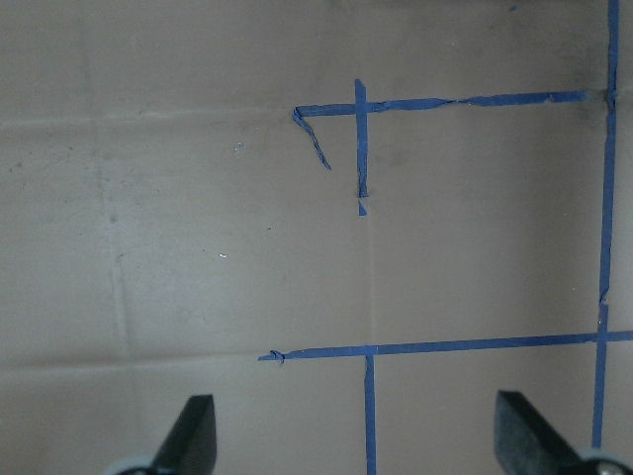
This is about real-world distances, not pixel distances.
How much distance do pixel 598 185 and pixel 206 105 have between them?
0.387m

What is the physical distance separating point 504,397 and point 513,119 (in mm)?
363

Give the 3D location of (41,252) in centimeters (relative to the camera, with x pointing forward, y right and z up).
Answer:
(45.3, -27.4, -1.5)

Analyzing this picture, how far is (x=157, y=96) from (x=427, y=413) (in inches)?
16.41

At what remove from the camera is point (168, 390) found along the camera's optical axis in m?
0.477

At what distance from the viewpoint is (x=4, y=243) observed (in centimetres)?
45.1

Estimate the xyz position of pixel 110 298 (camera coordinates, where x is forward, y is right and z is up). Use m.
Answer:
(0.461, -0.209, -0.061)

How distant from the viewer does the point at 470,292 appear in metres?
0.464

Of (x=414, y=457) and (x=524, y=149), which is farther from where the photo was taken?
(x=414, y=457)

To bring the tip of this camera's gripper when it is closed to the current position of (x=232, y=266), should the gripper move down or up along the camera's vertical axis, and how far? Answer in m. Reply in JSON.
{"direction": "up", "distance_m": 0.029}

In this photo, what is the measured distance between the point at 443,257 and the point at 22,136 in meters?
0.423

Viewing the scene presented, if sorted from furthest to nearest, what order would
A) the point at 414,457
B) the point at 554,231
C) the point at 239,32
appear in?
the point at 414,457 > the point at 554,231 > the point at 239,32

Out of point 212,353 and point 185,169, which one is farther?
point 212,353

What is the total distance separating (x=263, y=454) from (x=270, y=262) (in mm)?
209

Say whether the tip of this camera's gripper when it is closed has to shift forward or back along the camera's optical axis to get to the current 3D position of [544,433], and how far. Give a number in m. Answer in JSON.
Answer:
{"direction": "back", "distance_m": 0.043}

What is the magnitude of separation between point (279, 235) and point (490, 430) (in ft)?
1.001

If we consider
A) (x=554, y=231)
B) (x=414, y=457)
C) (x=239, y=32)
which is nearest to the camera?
(x=239, y=32)

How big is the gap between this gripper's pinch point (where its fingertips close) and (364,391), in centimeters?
33.7

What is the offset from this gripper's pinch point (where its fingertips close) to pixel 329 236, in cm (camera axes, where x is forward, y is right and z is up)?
(29.4, -0.1, 5.9)

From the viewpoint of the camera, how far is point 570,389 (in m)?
0.482

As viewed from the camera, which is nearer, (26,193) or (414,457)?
(26,193)

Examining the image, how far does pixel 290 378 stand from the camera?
1.562 feet

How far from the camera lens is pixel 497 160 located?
1.457 ft

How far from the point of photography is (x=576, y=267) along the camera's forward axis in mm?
461

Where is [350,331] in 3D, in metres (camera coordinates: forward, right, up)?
(0.469, 0.033, -0.095)

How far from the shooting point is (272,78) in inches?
16.94

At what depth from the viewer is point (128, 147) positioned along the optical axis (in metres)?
0.438
